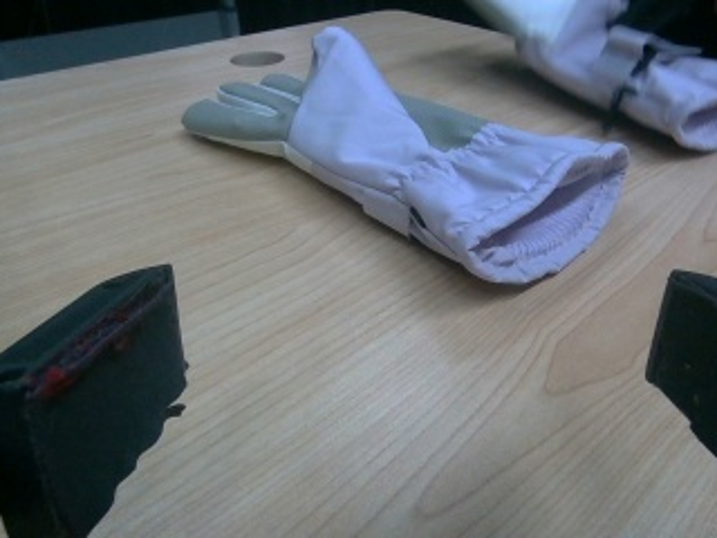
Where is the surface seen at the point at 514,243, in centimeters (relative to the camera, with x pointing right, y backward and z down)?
(6.2, -19.1, -1.0)

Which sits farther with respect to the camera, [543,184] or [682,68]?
[682,68]

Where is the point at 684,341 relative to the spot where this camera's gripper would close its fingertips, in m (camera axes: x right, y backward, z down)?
(0.043, 0.032, 0.005)

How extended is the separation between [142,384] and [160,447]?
0.076 meters

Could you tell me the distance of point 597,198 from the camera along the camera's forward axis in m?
0.216

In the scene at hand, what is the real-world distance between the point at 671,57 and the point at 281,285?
0.923 ft

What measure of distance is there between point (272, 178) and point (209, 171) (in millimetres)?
38

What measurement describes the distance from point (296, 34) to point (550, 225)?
423 millimetres

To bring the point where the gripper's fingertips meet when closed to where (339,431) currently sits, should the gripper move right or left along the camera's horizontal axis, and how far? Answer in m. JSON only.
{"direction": "left", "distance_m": 0.018}

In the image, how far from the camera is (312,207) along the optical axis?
9.68 inches

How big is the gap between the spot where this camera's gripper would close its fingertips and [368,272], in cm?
9.2

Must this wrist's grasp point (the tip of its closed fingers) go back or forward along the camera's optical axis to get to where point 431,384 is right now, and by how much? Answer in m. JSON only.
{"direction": "forward", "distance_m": 0.045}

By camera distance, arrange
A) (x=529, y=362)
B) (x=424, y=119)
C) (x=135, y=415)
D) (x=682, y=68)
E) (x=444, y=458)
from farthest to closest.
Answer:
(x=682, y=68) → (x=424, y=119) → (x=529, y=362) → (x=444, y=458) → (x=135, y=415)

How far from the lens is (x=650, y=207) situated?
9.55 inches

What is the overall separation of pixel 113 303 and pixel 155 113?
12.53 inches

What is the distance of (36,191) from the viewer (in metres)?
0.261

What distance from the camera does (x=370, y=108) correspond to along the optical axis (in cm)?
23.4

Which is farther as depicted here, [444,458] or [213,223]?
[213,223]

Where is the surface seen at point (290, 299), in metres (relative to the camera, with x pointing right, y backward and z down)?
(-0.027, -0.191, 0.012)

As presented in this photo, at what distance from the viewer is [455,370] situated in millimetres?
162

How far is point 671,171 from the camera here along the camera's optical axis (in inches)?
10.70

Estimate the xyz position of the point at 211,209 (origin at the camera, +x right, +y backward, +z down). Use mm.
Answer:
(-73, -245, -30)

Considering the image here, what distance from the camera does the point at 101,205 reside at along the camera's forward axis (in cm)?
25.0

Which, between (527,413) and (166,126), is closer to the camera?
(527,413)

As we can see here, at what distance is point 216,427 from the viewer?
0.481ft

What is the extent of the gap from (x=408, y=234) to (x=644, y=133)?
21.0 cm

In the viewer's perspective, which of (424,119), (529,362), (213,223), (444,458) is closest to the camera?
(444,458)
